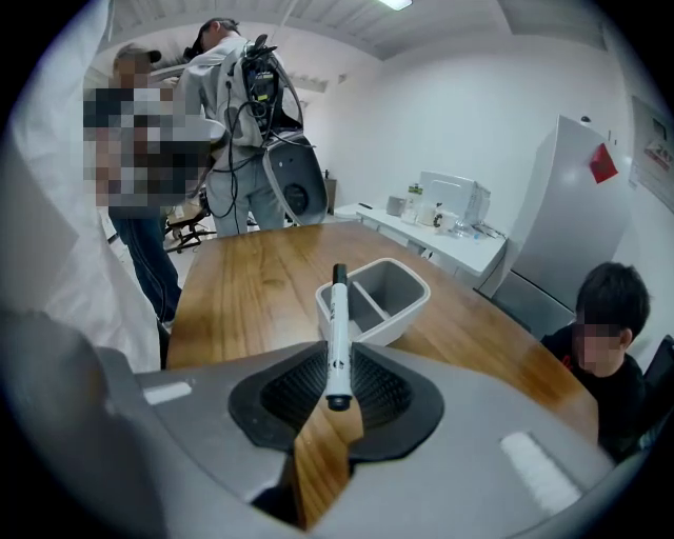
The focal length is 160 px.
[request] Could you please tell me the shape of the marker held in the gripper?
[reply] Long and cylindrical
[request] How far into the scene is the point at (x=458, y=313), counting from the camera? Round it.
[reply] 11 inches
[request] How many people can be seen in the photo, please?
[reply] There are three people in the photo.
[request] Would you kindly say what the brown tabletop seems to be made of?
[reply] The tabletop seems to be made of wood.
[request] What's the camera depth reading for the holder at (x=400, y=315)? Round it.
[reply] 6 inches
[request] Quick one: depth of the point at (x=408, y=351)? Round it.
[reply] 8 inches
[request] Tell me how far it is between the holder at (x=400, y=315) and the point at (x=408, y=351). Round it.
[reply] 3 inches
